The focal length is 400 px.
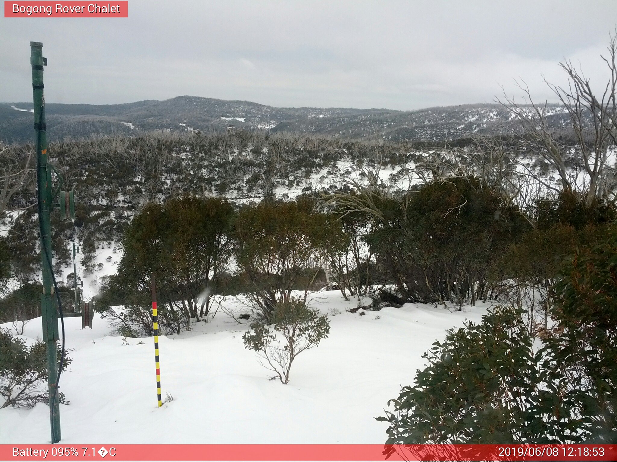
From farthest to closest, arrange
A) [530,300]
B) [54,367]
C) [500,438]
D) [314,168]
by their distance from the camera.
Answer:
[314,168]
[530,300]
[54,367]
[500,438]

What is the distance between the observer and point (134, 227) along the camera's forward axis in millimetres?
11336

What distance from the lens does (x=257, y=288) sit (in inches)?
401

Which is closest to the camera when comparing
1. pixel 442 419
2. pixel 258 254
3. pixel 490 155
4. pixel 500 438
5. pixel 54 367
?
pixel 500 438

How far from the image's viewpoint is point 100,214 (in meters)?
28.2

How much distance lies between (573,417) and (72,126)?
44.3 meters

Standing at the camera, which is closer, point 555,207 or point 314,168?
point 555,207

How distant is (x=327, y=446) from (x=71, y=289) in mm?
17534

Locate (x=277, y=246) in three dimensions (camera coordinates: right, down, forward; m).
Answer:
(-0.77, 0.37, 9.76)

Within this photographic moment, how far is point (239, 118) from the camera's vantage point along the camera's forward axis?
7756 centimetres

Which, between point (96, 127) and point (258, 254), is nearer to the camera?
point (258, 254)

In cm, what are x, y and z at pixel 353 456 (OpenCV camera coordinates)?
(38, 193, 339)

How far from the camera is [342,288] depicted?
1201 centimetres

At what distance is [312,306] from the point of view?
11.7 meters

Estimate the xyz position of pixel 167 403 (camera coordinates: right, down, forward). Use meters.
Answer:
(-1.60, 1.95, 4.48)

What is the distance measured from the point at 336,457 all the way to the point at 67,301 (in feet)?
55.9

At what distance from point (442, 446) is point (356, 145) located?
42.4m

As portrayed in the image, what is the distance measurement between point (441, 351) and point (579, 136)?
33.8 ft

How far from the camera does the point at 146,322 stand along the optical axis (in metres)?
10.8

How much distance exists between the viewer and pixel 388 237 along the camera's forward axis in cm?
1070

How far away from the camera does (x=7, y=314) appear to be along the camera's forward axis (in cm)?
1449

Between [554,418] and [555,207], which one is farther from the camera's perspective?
[555,207]

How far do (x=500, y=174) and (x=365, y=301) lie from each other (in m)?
5.26
